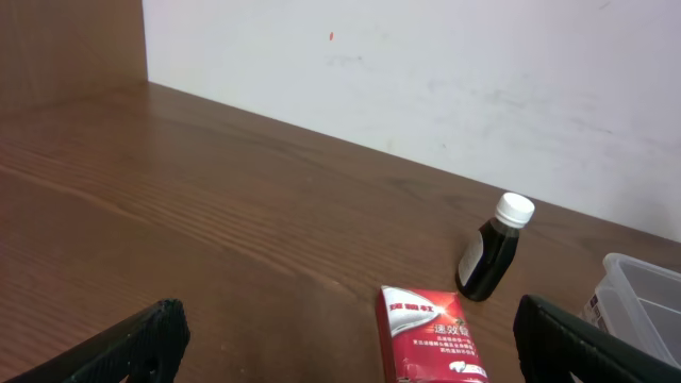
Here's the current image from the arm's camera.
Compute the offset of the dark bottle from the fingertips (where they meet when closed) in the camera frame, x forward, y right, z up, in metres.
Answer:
0.232, 0.142, -0.022
